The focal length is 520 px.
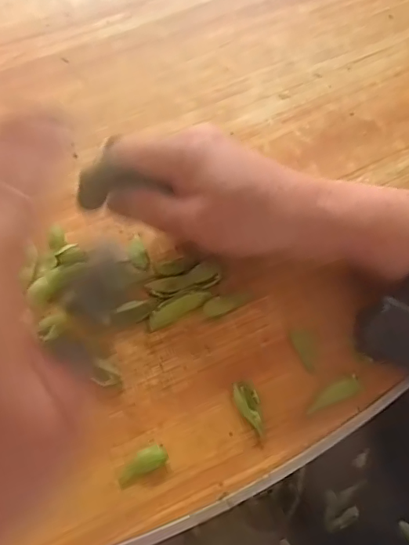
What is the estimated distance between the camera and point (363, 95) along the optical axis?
0.385 metres

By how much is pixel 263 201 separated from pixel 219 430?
0.132m

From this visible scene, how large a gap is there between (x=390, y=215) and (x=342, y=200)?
0.026 metres

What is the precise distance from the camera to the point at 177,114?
36.9 centimetres

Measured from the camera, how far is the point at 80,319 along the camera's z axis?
306 mm

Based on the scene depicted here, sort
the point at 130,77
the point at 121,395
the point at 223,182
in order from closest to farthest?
the point at 223,182 < the point at 121,395 < the point at 130,77

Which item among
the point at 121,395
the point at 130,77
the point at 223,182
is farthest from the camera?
the point at 130,77

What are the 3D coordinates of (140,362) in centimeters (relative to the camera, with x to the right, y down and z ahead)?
(-3.8, 5.3, 30.7)

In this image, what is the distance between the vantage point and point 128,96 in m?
0.374

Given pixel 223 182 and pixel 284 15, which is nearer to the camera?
pixel 223 182

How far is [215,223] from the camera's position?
0.907 feet

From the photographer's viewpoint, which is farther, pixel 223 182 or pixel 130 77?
pixel 130 77

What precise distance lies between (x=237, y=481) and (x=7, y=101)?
29.7 cm

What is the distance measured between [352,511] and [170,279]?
1.046 ft

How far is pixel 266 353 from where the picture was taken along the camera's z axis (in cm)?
31.4

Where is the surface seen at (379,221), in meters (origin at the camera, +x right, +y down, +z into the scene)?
(0.093, -0.027, 0.274)

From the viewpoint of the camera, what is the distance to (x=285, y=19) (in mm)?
409

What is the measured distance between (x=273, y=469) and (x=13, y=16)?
0.375m

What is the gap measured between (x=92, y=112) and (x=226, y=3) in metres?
0.148

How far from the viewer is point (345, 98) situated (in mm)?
384

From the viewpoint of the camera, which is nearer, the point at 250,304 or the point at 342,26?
the point at 250,304

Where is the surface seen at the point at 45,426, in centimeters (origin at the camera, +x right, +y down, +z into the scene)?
(-4.8, 4.7, 15.8)

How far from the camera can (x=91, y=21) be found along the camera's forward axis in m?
0.397
